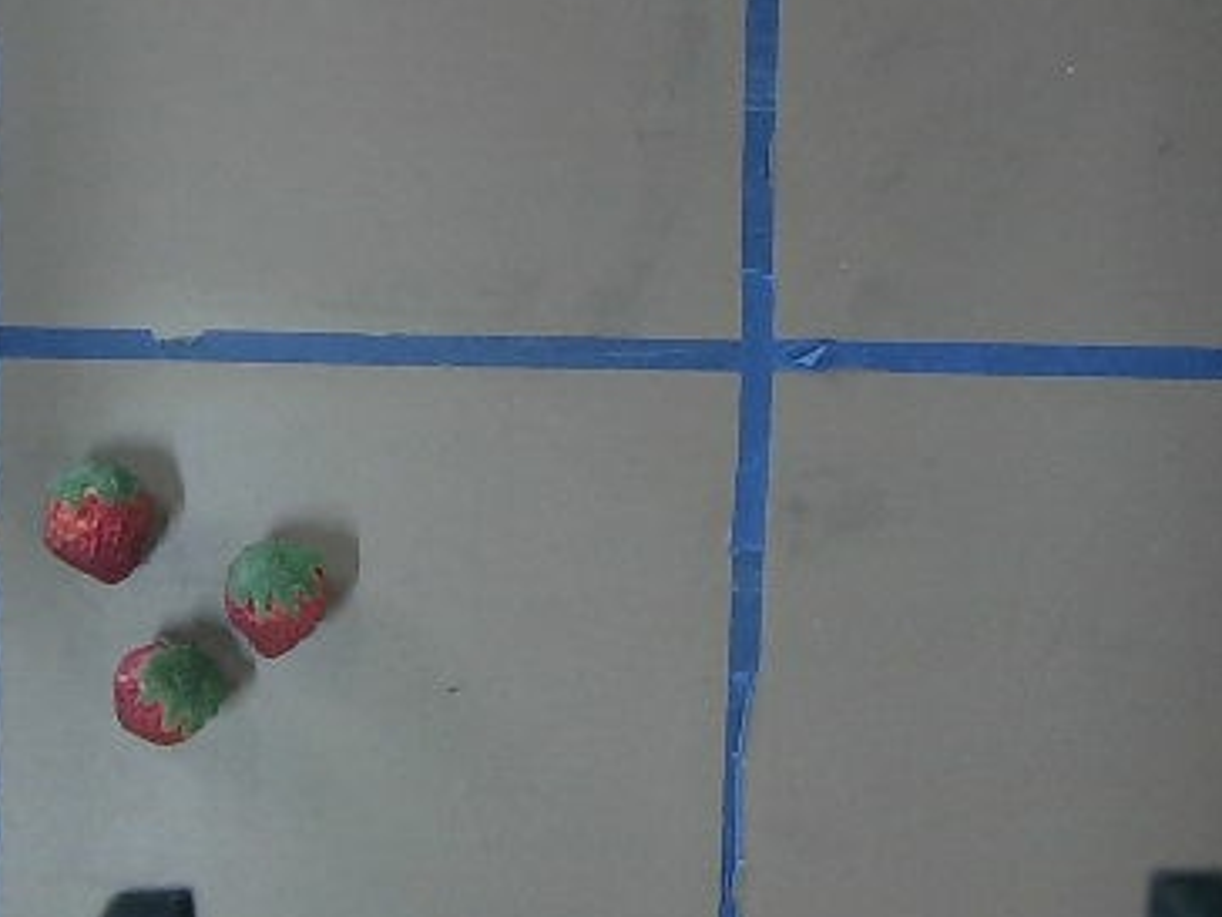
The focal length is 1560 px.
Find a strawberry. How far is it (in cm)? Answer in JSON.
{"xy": [105, 518], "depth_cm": 46.9}
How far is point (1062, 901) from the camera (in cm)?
49.7
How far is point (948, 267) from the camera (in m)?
0.48
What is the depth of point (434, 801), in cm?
49.9
